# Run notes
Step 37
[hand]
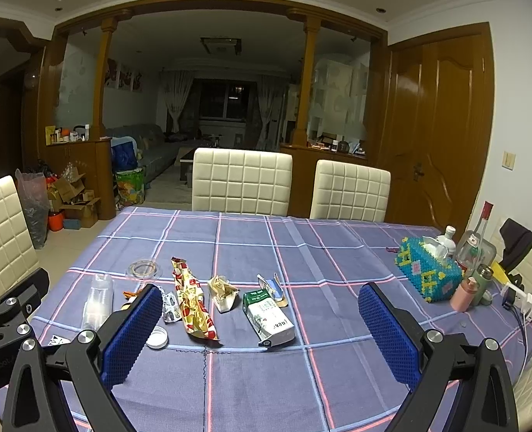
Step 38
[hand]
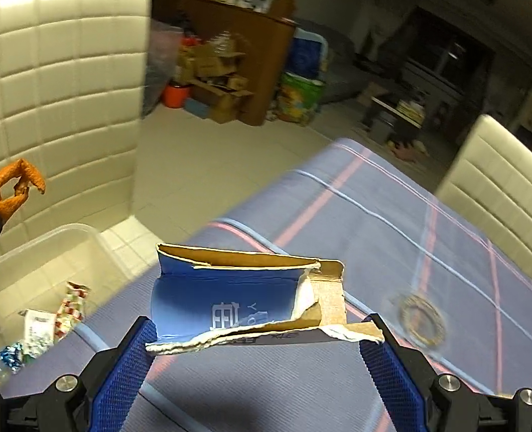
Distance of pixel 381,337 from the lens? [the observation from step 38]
Around 3.5 inches.
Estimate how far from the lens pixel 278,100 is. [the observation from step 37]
Around 206.3 inches.
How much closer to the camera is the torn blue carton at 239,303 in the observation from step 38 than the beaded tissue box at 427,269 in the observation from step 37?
14.4 inches.
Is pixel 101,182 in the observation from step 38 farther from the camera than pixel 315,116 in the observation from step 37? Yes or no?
No.
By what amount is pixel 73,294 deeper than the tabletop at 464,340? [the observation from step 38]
Around 6.4 inches.
